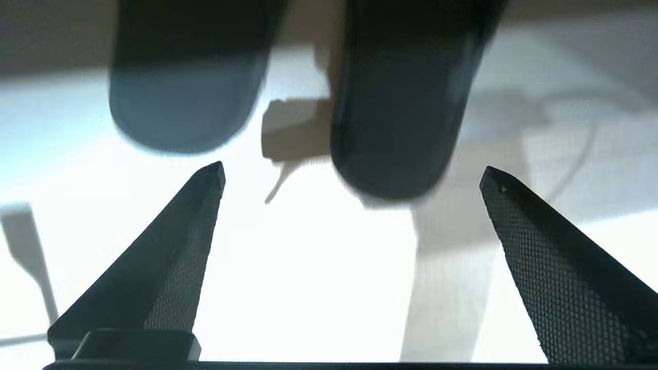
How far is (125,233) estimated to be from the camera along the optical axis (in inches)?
10.55

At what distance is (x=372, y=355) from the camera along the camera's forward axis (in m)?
0.339
